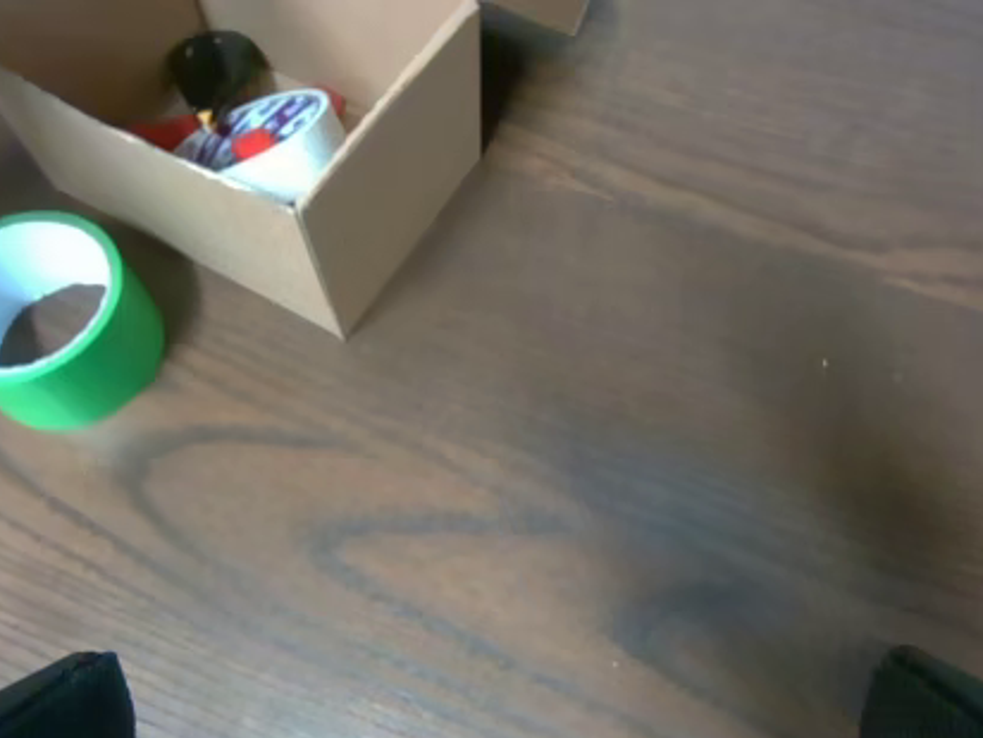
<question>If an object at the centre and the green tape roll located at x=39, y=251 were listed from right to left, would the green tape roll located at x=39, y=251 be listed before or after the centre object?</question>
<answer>After</answer>
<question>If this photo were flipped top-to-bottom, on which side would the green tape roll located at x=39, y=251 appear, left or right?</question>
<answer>Left</answer>
